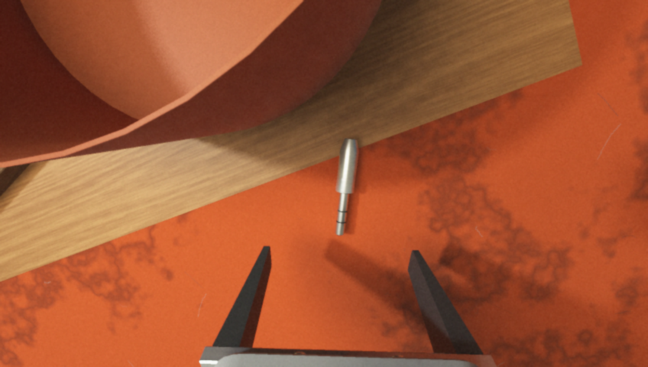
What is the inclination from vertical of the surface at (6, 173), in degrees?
Roughly 1 degree
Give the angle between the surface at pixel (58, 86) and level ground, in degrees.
Roughly 87 degrees
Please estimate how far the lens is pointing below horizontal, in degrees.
Roughly 78 degrees
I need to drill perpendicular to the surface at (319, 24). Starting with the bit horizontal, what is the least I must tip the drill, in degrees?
Roughly 3 degrees
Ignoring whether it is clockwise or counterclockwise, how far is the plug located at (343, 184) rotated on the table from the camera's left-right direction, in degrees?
Roughly 84 degrees
